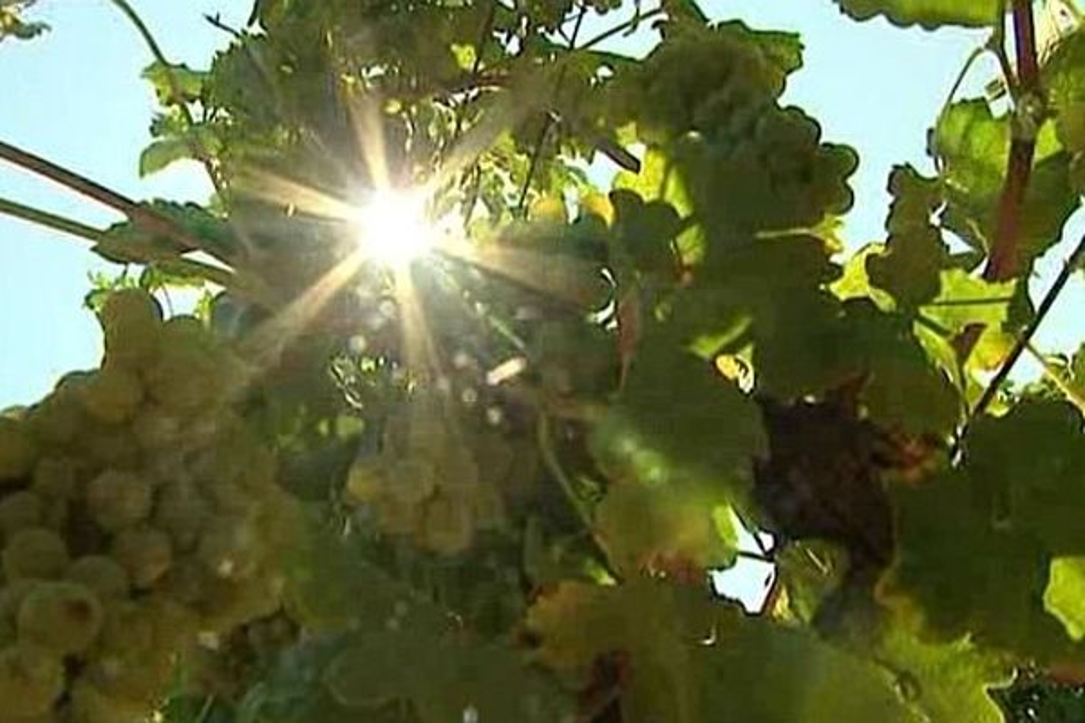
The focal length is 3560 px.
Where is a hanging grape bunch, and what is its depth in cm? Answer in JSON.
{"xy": [431, 478], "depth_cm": 169.9}
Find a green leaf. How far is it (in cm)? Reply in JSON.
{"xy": [966, 572], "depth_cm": 182.5}
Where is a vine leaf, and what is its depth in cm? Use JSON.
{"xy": [679, 422], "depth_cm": 177.6}
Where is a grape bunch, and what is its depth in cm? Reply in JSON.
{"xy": [702, 84], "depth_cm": 197.3}
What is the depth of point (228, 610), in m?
1.552
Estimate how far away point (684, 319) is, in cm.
183.0
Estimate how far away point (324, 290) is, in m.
1.885
